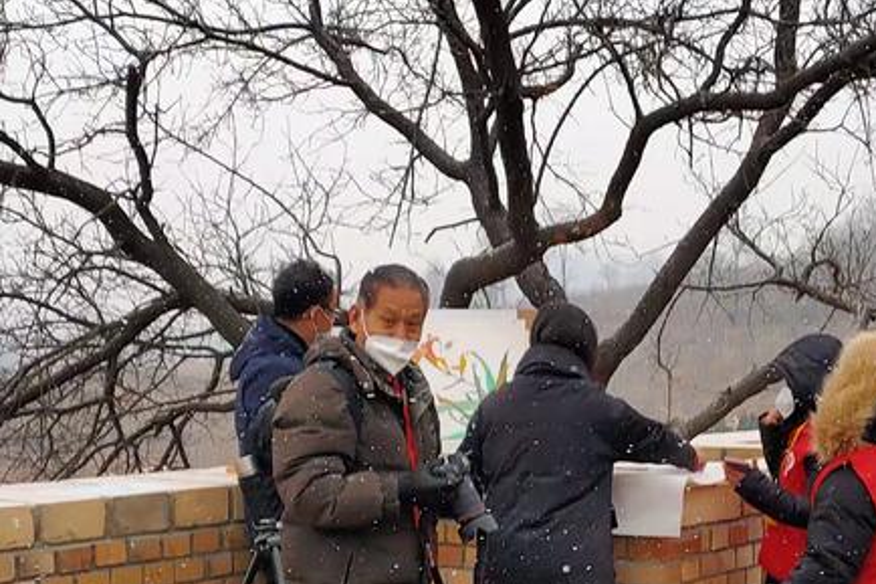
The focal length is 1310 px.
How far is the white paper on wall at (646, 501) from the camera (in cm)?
414.8
